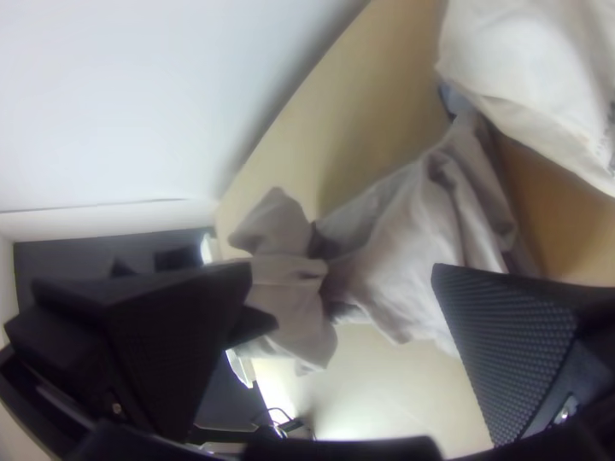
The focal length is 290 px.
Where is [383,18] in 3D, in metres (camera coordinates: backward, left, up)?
(-0.271, -0.084, 0.249)

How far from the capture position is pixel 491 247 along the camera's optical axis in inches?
5.86

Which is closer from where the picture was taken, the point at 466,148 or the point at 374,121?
the point at 466,148

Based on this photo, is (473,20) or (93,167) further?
(93,167)

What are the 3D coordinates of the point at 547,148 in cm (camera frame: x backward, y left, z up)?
(-13.3, -15.0, 4.7)

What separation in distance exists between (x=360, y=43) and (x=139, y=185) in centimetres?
106.4

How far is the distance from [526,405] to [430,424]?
344mm

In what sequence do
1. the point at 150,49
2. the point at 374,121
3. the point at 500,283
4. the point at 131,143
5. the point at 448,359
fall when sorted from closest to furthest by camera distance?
1. the point at 500,283
2. the point at 448,359
3. the point at 374,121
4. the point at 150,49
5. the point at 131,143

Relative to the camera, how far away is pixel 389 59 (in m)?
0.28

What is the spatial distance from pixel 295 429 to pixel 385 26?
810 mm

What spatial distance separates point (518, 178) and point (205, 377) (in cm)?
24.2

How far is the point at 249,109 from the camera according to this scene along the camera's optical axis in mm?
768

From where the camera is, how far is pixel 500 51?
11.5 centimetres

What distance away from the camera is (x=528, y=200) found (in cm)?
18.3

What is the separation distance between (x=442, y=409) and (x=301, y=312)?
224 mm

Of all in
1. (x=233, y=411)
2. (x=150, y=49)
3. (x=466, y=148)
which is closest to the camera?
(x=466, y=148)

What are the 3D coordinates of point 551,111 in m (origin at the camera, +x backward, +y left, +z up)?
(-0.111, -0.135, 0.063)

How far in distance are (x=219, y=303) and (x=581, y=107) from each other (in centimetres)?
17.9

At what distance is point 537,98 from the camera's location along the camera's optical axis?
11.5cm

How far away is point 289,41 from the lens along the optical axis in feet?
1.76

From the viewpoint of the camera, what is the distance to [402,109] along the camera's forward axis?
277 millimetres

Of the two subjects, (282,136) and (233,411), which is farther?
(233,411)

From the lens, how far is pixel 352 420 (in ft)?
1.44
